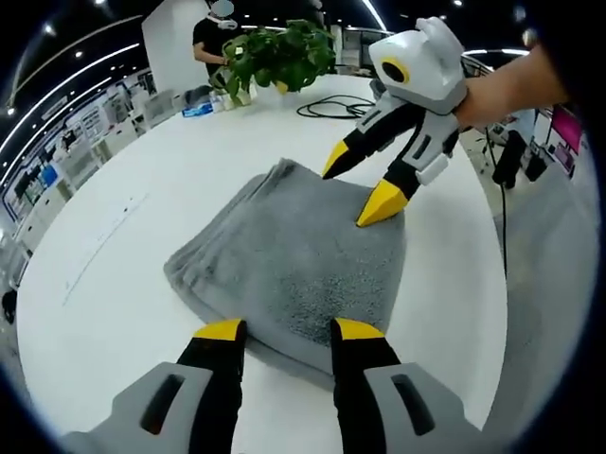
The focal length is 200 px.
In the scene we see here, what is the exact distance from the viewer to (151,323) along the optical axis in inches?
5.83

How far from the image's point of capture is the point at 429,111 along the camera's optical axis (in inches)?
4.93

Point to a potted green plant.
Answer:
(275, 57)

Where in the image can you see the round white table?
(104, 255)

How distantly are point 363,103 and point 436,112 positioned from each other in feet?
1.824

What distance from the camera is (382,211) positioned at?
159 millimetres

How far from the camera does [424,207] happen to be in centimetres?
22.8

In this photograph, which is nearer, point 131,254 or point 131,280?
point 131,280

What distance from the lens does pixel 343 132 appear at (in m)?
0.381

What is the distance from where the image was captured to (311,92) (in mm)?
691

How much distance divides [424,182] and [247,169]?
0.255 meters

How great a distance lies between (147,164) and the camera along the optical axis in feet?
1.295

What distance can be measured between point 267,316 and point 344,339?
0.058m

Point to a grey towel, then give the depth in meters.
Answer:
(294, 255), 0.155 meters

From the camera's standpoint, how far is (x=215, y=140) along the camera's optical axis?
1.343 feet

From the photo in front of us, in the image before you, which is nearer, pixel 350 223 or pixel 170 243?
pixel 350 223

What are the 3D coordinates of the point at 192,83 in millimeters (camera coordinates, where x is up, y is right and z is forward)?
(2102, -1489, 2003)

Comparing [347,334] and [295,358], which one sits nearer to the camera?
[347,334]

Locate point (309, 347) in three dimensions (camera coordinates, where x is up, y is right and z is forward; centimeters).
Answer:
(-7.3, 0.8, 11.0)

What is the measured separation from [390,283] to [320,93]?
2.647ft

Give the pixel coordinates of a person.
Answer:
[216, 33]
